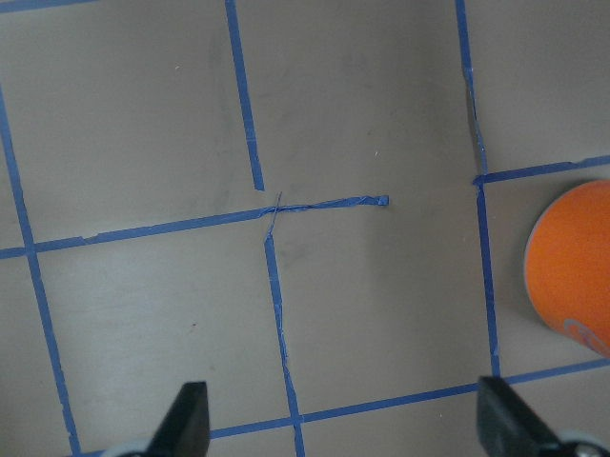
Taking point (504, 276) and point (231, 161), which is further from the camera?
point (504, 276)

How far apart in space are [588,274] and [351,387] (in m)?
0.26

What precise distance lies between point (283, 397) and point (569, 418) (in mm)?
340

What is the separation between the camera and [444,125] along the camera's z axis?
0.47 meters

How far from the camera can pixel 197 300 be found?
0.47m

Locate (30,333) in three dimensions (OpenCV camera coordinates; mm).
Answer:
(-290, 109, 464)

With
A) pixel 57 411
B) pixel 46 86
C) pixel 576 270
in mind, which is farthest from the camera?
pixel 57 411

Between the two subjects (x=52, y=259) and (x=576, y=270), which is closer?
(x=576, y=270)

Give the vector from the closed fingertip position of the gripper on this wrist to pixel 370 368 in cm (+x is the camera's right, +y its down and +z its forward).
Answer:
(5.9, 9.8, 33.5)

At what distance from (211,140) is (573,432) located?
0.54m

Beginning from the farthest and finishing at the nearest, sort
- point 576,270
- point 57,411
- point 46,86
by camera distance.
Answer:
point 57,411, point 46,86, point 576,270

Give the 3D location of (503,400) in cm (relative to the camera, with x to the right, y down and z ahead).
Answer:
(5.7, 4.9, 12.8)

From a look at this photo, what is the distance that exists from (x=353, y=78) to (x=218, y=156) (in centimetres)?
16.0

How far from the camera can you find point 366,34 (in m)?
0.45

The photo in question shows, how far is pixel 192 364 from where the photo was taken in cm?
48.0

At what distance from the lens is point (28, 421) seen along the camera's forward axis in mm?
475

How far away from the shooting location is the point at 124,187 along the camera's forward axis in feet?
1.49

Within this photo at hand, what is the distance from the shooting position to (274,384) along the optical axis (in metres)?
0.49

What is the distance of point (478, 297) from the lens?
1.624 feet

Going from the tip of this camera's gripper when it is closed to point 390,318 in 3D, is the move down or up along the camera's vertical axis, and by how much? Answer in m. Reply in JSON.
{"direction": "down", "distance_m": 0.040}

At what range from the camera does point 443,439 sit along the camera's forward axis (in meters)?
0.51

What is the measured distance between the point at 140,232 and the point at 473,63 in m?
0.39

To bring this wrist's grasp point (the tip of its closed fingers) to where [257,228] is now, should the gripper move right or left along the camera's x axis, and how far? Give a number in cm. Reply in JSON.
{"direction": "left", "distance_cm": 6.3}

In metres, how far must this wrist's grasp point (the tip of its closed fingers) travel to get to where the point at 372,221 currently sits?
0.33

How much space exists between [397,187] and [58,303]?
378 mm

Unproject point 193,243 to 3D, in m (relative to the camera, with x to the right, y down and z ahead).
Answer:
(-0.119, 0.014, 0.465)
